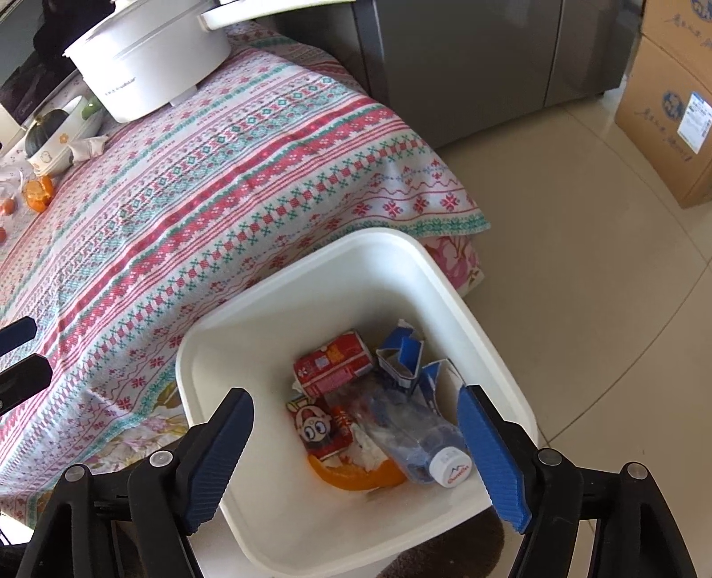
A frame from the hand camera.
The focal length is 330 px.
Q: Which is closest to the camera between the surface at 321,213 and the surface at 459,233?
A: The surface at 321,213.
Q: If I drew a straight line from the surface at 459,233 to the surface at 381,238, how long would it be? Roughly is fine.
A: 86 millimeters.
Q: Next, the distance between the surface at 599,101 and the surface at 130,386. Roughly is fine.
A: 1215 millimeters.
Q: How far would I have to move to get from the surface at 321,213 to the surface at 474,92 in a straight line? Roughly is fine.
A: 448 millimeters.
